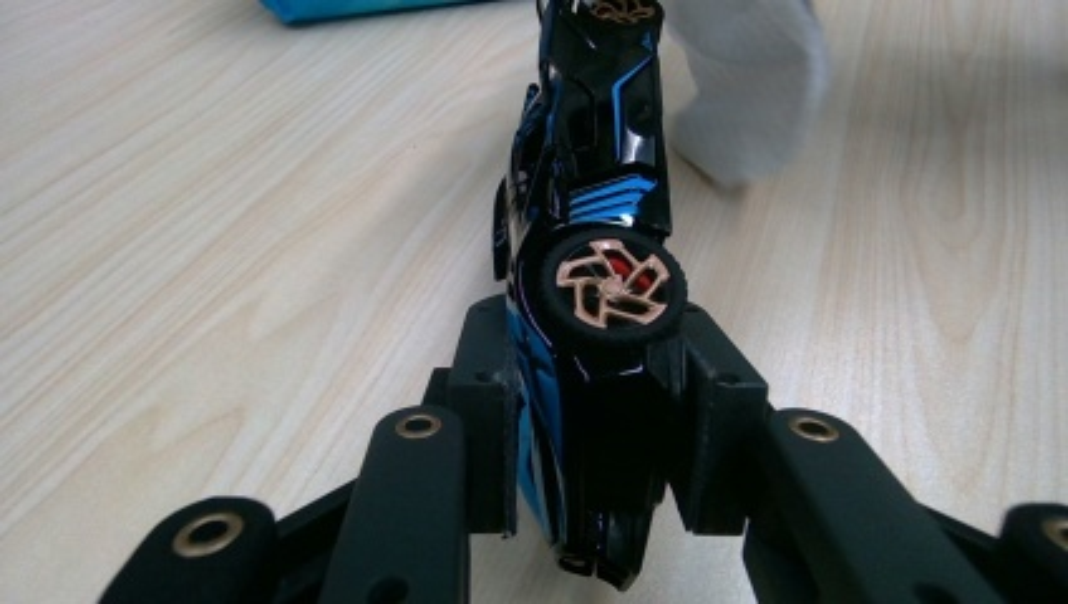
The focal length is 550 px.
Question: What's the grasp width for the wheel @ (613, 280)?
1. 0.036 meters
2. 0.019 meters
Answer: 2

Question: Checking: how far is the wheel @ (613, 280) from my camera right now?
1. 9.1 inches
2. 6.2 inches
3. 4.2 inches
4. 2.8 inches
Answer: 4

